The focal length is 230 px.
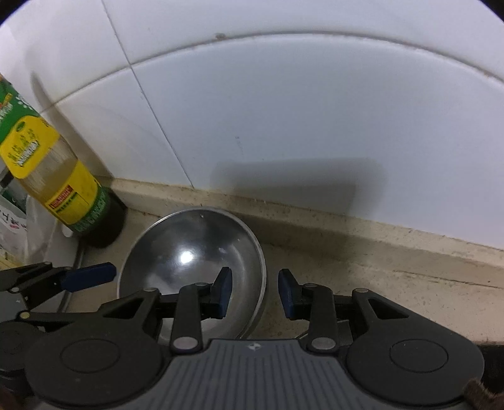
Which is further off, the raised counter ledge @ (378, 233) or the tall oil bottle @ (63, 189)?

the tall oil bottle

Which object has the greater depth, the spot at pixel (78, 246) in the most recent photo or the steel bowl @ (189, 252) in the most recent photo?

the spot at pixel (78, 246) in the most recent photo

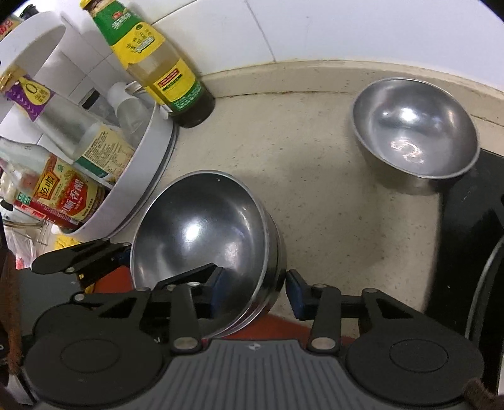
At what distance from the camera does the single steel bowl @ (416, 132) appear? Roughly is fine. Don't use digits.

one hundred fifty-three millimetres

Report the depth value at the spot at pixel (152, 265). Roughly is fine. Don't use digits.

one hundred fifty-five millimetres

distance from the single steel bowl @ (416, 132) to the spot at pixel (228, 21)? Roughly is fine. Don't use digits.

two hundred thirty-nine millimetres

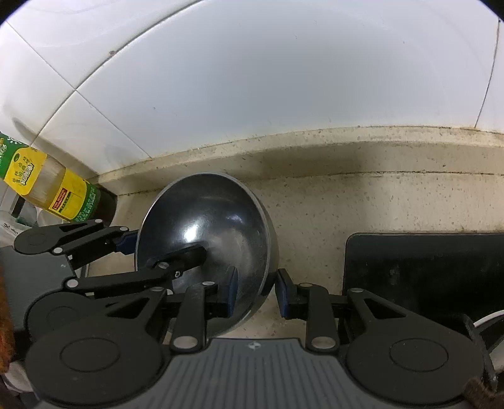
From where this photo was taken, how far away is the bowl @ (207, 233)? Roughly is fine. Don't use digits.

one hundred sixty millimetres

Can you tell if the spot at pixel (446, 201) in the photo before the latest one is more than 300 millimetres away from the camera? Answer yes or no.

no

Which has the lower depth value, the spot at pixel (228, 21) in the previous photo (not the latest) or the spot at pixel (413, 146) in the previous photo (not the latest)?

the spot at pixel (413, 146) in the previous photo (not the latest)

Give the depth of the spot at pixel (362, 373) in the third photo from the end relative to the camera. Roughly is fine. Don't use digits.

forty-three millimetres

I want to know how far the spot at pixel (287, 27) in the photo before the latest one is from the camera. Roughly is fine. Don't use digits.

one hundred ninety-four millimetres

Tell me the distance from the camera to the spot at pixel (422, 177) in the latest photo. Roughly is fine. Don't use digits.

one hundred fifty-nine millimetres

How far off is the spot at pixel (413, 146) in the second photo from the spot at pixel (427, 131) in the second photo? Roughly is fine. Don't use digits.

twenty millimetres

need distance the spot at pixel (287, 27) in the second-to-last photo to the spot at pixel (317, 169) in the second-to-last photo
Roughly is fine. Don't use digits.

one hundred sixty-seven millimetres

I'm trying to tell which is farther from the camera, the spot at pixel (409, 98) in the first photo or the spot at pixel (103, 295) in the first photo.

the spot at pixel (103, 295) in the first photo

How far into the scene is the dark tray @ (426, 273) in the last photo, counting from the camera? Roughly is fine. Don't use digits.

one hundred thirty millimetres

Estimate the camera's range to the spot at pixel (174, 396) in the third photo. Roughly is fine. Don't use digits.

thirty-seven millimetres

